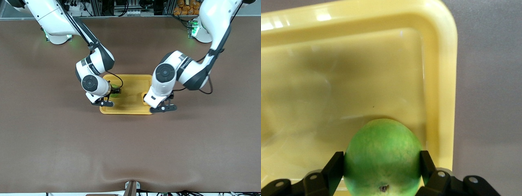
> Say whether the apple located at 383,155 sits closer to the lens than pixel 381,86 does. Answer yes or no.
Yes.
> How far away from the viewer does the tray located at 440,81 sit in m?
0.129 meters.
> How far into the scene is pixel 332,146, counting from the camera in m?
0.205 meters.
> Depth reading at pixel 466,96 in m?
0.164 meters.
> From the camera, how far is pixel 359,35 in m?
0.142 meters.
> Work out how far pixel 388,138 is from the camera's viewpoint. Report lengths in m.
0.140 meters.
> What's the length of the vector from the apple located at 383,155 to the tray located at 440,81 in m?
0.077 meters.
